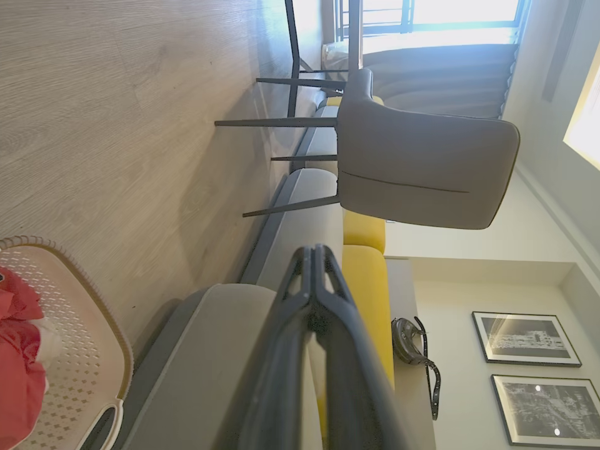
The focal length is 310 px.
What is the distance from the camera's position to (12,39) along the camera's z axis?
438 mm

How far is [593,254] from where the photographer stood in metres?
2.444

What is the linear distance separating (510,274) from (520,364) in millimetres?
762

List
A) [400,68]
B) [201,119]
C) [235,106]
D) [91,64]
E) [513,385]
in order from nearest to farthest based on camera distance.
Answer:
[91,64] → [201,119] → [235,106] → [513,385] → [400,68]

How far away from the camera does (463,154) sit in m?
0.875

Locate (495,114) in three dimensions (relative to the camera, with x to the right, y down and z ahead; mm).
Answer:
(2512, -1433, 3669)

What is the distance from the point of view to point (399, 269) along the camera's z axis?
2.548 meters

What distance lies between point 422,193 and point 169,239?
2.569 ft

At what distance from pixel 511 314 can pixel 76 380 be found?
3.013 m

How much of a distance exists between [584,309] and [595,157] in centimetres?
128.8

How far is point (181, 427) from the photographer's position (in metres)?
0.530

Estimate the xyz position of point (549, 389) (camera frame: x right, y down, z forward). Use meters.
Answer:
(1.784, 1.185, 2.034)

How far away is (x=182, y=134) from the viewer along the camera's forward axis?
0.867m

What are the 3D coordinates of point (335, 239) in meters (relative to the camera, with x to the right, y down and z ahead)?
(0.179, 0.071, 1.533)

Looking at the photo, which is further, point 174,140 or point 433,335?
point 433,335

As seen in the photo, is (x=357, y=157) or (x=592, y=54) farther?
(x=592, y=54)

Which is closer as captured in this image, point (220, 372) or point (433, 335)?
point (220, 372)

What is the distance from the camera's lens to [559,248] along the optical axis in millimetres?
2554

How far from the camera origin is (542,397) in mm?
1999

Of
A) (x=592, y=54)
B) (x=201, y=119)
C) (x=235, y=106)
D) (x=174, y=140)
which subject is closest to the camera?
(x=174, y=140)

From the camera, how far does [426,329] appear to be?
2.492 metres

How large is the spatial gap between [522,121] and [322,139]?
307.5 cm

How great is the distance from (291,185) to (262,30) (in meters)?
0.798
